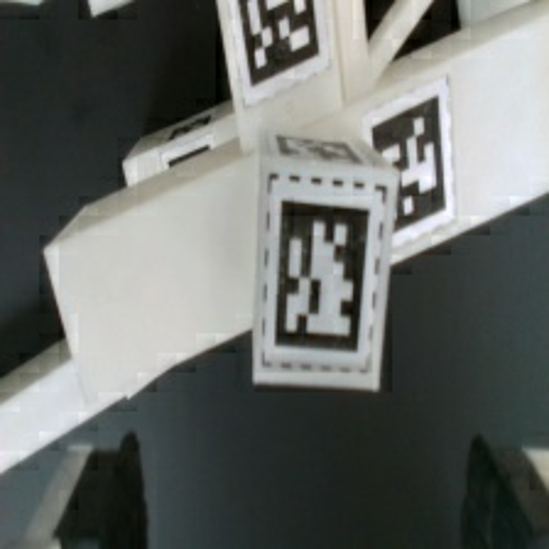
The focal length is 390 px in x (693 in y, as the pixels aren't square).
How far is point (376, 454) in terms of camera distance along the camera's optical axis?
247 millimetres

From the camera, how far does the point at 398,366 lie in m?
0.24

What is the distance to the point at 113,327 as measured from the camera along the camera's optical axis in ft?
0.39

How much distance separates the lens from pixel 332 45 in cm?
11.1

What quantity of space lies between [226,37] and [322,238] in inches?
1.80

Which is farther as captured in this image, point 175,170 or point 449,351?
point 449,351

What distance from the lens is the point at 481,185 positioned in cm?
12.0

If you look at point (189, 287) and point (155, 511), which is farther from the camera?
point (155, 511)

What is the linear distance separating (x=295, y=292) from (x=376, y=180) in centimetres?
2.3

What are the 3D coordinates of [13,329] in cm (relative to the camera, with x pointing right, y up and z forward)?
(-15.0, -1.9, 21.9)

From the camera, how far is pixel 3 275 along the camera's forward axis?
214 mm

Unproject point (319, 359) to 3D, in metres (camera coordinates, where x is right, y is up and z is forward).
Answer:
(0.010, -0.012, 0.090)

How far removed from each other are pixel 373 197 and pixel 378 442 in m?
0.18

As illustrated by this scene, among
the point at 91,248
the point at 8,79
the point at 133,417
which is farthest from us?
the point at 133,417

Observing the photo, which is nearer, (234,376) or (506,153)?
(506,153)

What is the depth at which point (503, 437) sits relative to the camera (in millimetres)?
247

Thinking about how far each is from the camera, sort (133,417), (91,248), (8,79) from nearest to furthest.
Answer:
(91,248), (8,79), (133,417)

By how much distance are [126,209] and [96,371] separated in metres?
0.03

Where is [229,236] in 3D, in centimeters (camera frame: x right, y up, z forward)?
(-1.5, 0.6, 11.4)

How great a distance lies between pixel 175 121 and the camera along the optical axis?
0.669ft

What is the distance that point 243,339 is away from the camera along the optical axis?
0.23m

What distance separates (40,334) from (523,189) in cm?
23.6

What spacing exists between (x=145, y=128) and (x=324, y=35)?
125mm
